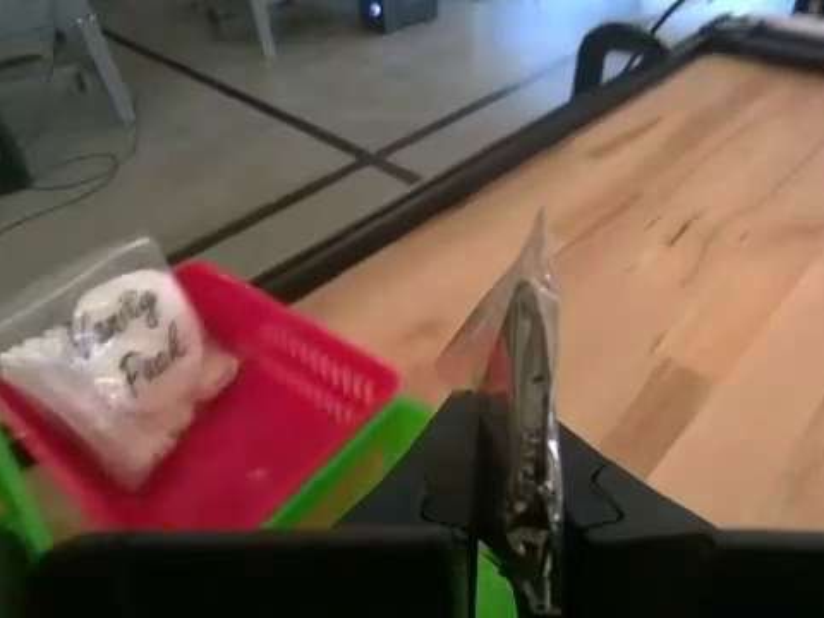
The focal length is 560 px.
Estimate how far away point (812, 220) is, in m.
0.40
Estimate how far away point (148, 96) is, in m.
2.91
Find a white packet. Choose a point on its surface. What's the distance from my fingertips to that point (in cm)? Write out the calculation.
Where the fingertips would meet: pixel (492, 411), depth: about 11.0 cm
White packet: pixel (121, 351), depth: about 24.7 cm
Ahead = object depth - fingertip depth = 24.7 - 11.0 = 13.7 cm
Right of the fingertips: about -15.4 cm
Down from the fingertips: about -0.3 cm
Straight-line distance = sqrt(ahead^2 + right^2 + down^2) = sqrt(13.7^2 + (-15.4)^2 + (-0.3)^2) = 20.6 cm
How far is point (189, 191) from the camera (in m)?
2.17
